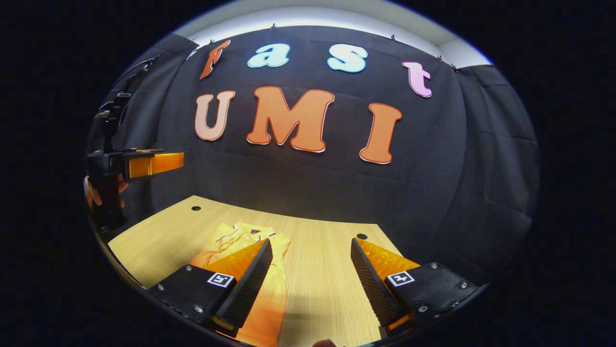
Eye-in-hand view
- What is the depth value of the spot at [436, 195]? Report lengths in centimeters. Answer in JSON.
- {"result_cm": 62}
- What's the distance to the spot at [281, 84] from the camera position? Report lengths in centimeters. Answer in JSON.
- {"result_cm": 53}
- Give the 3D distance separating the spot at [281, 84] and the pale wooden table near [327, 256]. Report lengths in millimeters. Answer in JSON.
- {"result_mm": 764}
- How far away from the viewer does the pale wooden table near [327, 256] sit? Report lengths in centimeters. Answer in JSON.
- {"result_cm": 45}
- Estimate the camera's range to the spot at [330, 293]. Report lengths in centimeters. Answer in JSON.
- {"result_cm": 28}
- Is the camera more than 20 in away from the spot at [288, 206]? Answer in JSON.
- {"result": true}
